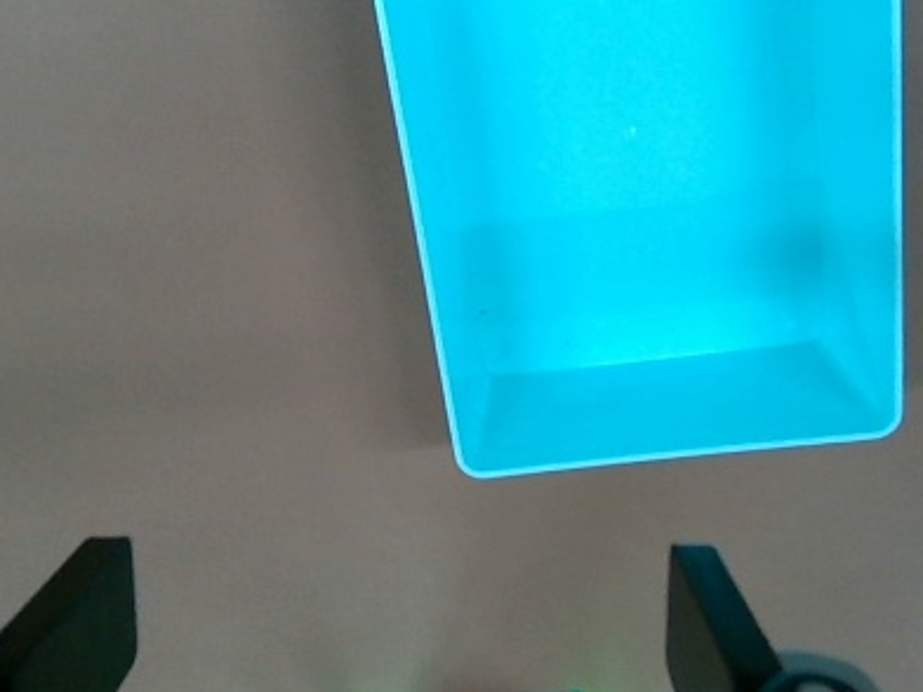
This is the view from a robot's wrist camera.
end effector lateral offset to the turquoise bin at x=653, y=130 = right by 12.3 cm
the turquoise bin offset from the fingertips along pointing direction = 38.5 cm
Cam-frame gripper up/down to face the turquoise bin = up
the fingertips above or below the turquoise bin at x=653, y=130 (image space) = below
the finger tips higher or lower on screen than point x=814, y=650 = higher
